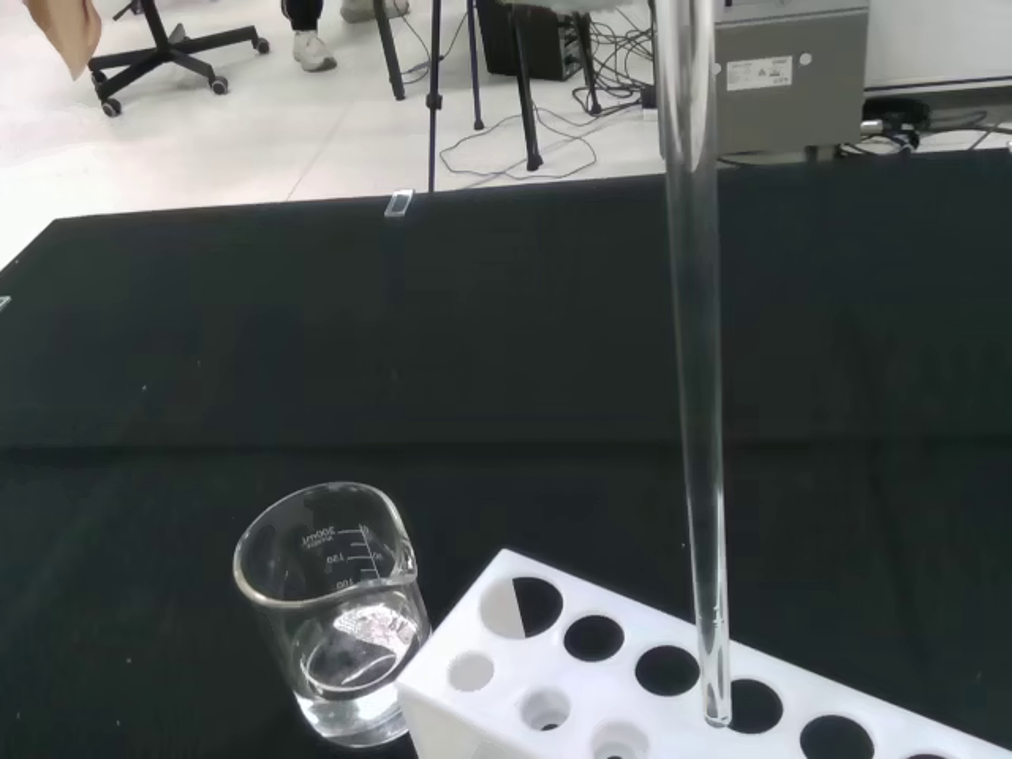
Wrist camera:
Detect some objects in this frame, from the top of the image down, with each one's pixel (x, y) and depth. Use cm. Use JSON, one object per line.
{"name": "black office chair base", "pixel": [176, 48], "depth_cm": 373.1}
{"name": "white shoe", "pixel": [312, 52], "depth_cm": 355.6}
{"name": "gray metal box", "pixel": [791, 75], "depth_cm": 219.1}
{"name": "glass beaker", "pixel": [329, 571], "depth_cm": 44.2}
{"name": "white test tube rack", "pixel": [479, 688], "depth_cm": 34.3}

